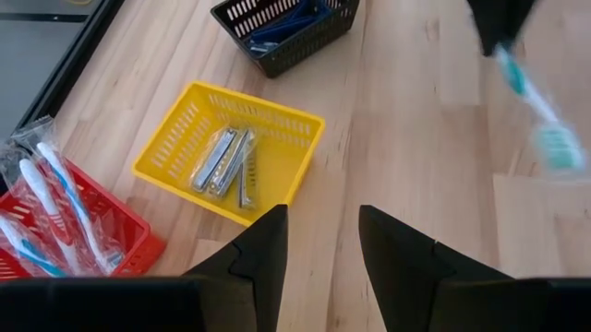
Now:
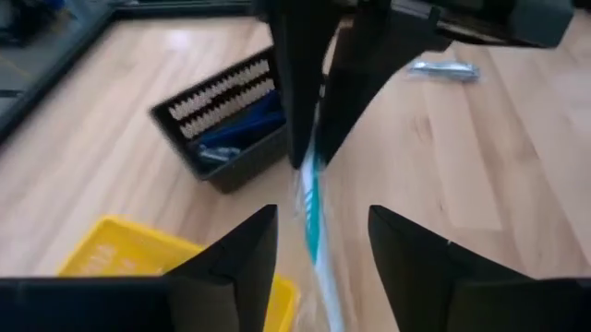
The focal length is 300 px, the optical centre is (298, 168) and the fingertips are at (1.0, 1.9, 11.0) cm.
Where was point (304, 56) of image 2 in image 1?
out of view
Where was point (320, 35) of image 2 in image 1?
out of view
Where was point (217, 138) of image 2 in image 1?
[262, 35]
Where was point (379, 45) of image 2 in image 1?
out of view
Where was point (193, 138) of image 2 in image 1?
[244, 36]
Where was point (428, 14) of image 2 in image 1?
out of view
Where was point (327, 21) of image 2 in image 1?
out of view
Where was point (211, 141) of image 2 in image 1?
[258, 37]
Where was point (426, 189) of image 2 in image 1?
[426, 76]
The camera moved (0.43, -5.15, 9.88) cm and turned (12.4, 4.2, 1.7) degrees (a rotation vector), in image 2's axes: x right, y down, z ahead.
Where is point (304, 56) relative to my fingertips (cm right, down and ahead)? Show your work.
Match in image 1: out of view, so can't triangulate
Depth: about 11.8 cm
Right of the camera = (x - centre x) * depth / focal length = (304 - 298) * 11.8 / 300 = 0.2 cm
Down from the camera = (y - centre y) * depth / focal length = (56 - 168) * 11.8 / 300 = -4.4 cm
From the fingertips = (right, down, depth) - fingertips = (0.2, -4.4, 11.8) - (1.0, 1.9, 11.0) = (-0.8, -6.3, 0.8) cm
Between the fingers? no
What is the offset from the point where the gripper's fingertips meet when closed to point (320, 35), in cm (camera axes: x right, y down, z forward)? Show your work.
Match in image 1: out of view, so can't triangulate
Depth: about 11.2 cm
Right of the camera = (x - centre x) * depth / focal length = (320 - 298) * 11.2 / 300 = 0.8 cm
Down from the camera = (y - centre y) * depth / focal length = (35 - 168) * 11.2 / 300 = -5.0 cm
From the fingertips = (right, down, depth) - fingertips = (0.8, -5.0, 11.2) - (1.0, 1.9, 11.0) = (-0.2, -6.9, 0.2) cm
Between the fingers? no
